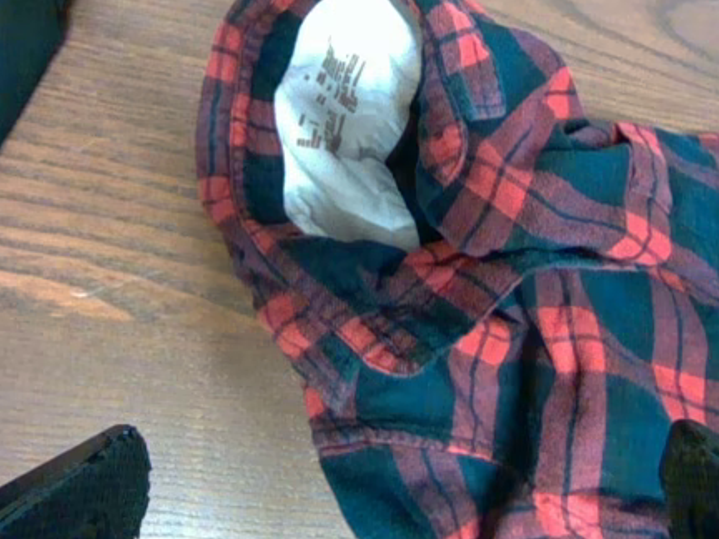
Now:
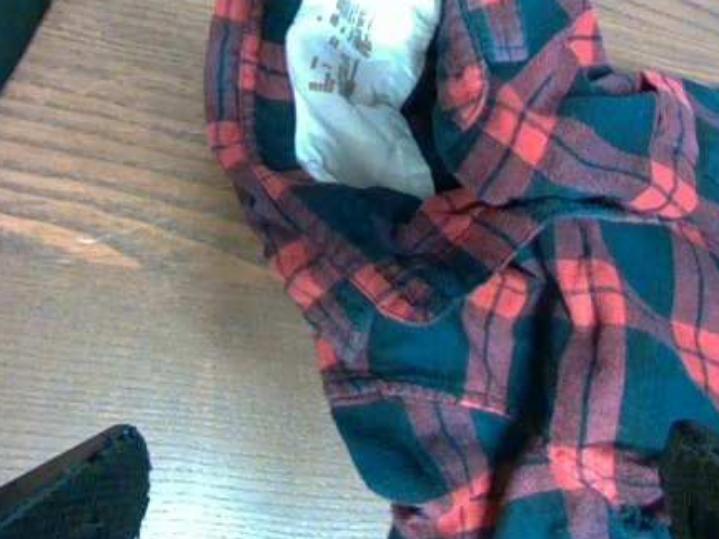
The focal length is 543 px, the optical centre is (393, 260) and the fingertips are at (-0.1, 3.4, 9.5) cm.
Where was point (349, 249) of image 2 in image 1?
[335, 302]
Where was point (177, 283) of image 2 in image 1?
[168, 335]
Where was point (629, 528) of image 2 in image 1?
out of view
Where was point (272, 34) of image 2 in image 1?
[261, 92]
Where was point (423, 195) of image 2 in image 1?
[408, 247]
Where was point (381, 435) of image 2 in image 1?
[369, 483]
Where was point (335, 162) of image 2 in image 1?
[322, 214]
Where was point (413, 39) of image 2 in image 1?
[397, 93]
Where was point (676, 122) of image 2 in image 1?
[649, 172]
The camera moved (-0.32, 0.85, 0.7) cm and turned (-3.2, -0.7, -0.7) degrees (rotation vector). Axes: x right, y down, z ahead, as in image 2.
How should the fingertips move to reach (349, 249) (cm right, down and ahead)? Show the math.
In image 1: (335, 302)
Lens distortion: small
Corrected for the turn = (335, 302) rotated by (3.2, 0.7, 0.7) degrees = (342, 271)
Shift in y = 271 − 249 = 22 px
Pixels from centre = 271 − 260 = 11 px
Depth = (focal length × move down − pixels from centre × move ahead) ÷ shift = (543 × 0.85 − 11 × 0.7) ÷ 22 = (461.55 − 7.7) ÷ 22 = 453.85 ÷ 22 = 20.6 cm
Right of the camera = (x − centre x) × depth ÷ focal length = (349 − 393) × 20.6 ÷ 543 = -1.7 cm
Down from the camera = (y − centre y) × depth ÷ focal length = (249 − 260) × 20.6 ÷ 543 = -0.4 cm
From the fingertips = (right, down, depth) − fingertips = (-1.7, -0.4, 20.6) − (-0.1, 3.4, 9.5) = (-1.6, -3.8, 11.1) cm
Between the fingers? no
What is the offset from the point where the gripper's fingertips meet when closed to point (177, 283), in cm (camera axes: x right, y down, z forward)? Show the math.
In image 1: (168, 335)
Lens distortion: small
Corrected for the turn = (168, 335) rotated by (3.2, 0.7, 0.7) degrees = (176, 301)
Shift in y = 301 − 283 = 18 px
Pixels from centre = 301 − 260 = 41 px
Depth = (focal length × move down − pixels from centre × move ahead) ÷ shift = (543 × 0.85 − 41 × 0.7) ÷ 18 = (461.55 − 28.7) ÷ 18 = 432.85 ÷ 18 = 24.0 cm
Right of the camera = (x − centre x) × depth ÷ focal length = (177 − 393) × 24.0 ÷ 543 = -9.5 cm
Down from the camera = (y − centre y) × depth ÷ focal length = (283 − 260) × 24.0 ÷ 543 = 1.0 cm
From the fingertips = (right, down, depth) − fingertips = (-9.5, 1.0, 24.0) − (-0.1, 3.4, 9.5) = (-9.4, -2.4, 14.5) cm
Between the fingers? no
